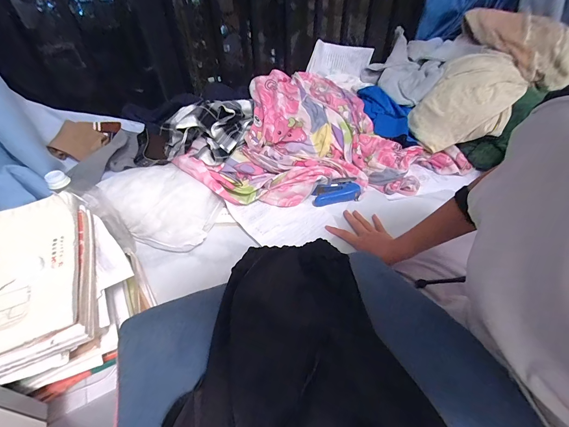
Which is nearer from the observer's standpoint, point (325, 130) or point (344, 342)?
point (344, 342)

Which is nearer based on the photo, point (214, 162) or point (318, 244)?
point (318, 244)

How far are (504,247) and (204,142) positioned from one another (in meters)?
0.639

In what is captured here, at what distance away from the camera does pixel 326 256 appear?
37.3 cm

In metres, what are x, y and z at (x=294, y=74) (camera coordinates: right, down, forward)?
(0.032, -0.438, 0.872)

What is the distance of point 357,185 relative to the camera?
27.91 inches

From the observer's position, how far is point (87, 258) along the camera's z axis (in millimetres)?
373

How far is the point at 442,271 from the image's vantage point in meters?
0.587

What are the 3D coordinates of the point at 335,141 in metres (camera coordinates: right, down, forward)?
(0.144, -0.205, 0.789)

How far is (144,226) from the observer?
0.599 meters

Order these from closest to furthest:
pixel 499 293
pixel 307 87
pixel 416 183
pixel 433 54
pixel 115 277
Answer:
pixel 499 293 < pixel 115 277 < pixel 416 183 < pixel 307 87 < pixel 433 54

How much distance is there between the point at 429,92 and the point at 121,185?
2.856ft

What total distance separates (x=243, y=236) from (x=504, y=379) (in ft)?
1.587

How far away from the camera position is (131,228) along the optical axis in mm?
619

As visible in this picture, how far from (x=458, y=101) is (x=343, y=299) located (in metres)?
0.731

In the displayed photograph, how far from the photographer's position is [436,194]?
0.721m

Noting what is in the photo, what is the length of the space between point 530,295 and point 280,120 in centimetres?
63.7

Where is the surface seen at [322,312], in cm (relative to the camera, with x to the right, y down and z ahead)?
(4.2, 11.1, 31.2)

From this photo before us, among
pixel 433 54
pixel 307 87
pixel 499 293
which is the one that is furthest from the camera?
pixel 433 54

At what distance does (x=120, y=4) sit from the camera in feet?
2.023

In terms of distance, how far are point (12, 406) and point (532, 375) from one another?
21.08 inches

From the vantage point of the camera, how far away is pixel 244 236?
24.78 inches

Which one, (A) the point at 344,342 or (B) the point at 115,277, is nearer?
(A) the point at 344,342
